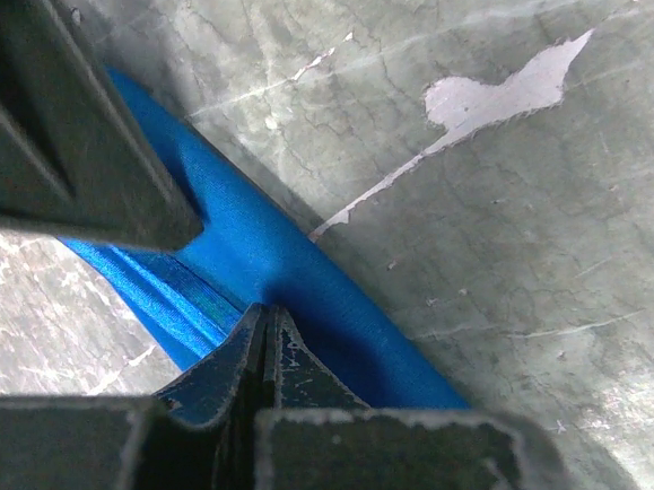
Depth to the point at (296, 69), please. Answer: Looks like 13.0 cm.
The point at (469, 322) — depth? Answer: Looks like 12.4 cm.
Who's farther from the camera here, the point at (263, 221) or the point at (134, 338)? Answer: The point at (134, 338) is farther.
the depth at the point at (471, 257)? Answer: About 11.9 cm from the camera.
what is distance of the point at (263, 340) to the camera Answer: The point at (263, 340) sits about 10.9 cm away.
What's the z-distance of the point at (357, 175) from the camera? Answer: 12.9 cm or so.
